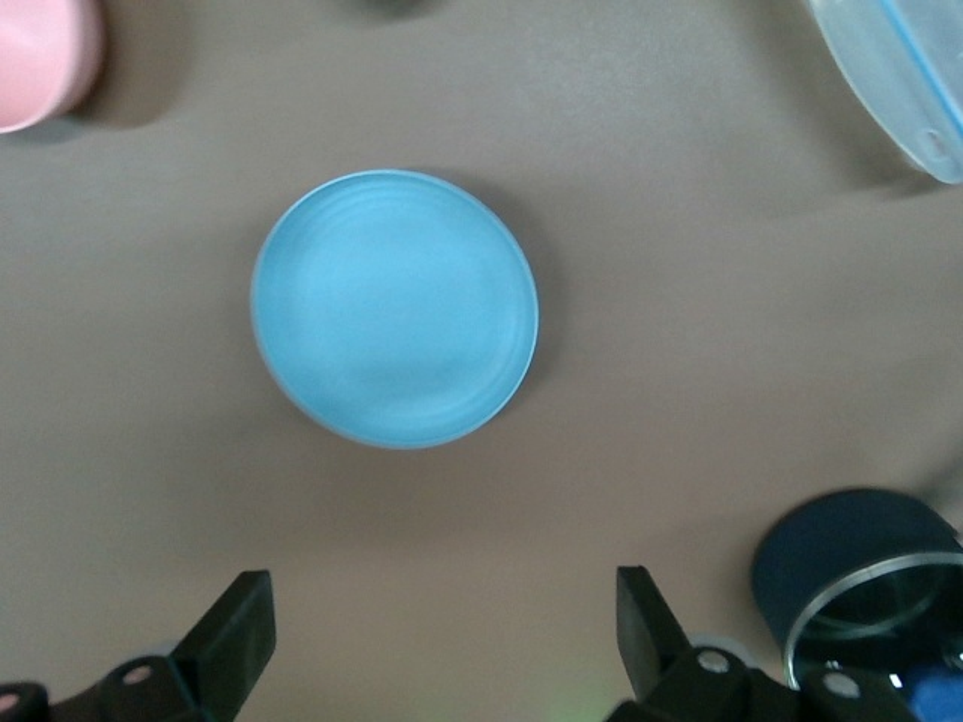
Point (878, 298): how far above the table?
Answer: 0.000 m.
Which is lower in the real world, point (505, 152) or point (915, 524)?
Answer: Point (505, 152).
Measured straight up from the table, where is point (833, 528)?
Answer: 0.029 m.
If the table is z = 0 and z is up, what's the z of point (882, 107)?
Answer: 0.032 m.
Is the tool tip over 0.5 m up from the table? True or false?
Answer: False.
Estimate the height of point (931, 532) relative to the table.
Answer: 0.043 m.
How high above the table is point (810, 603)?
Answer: 0.075 m.
